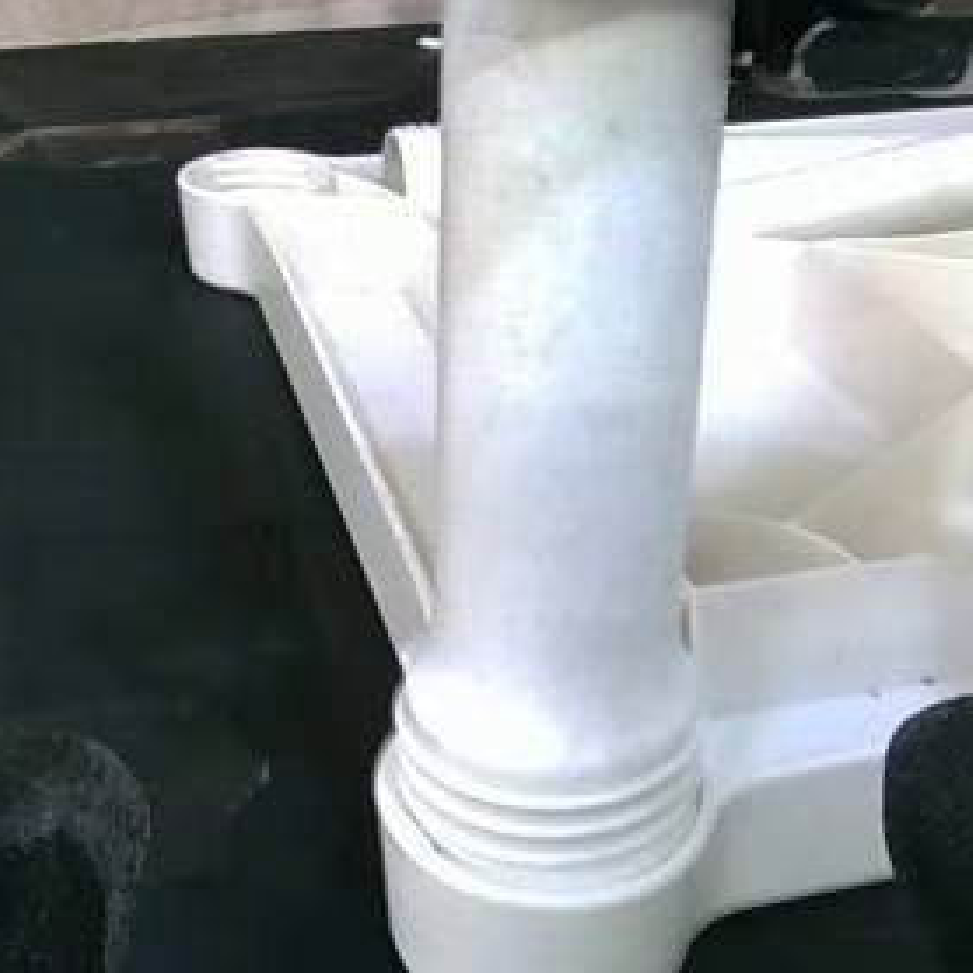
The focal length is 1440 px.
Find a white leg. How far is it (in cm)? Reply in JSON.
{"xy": [544, 810], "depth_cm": 23.9}
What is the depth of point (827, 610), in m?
0.261
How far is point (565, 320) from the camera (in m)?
0.188
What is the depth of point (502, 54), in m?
0.173
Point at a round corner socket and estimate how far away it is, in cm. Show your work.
Position in the image: (551, 960)
Opposite edges: (387, 880), (698, 932)
Apparent span = √((698 - 387)² + (932 - 880)²) = 315 px
Actual span ≈ 5.6 cm
Depth = focal length · actual span / apparent span = 1440 · 5.6 / 315 = 25.6 cm
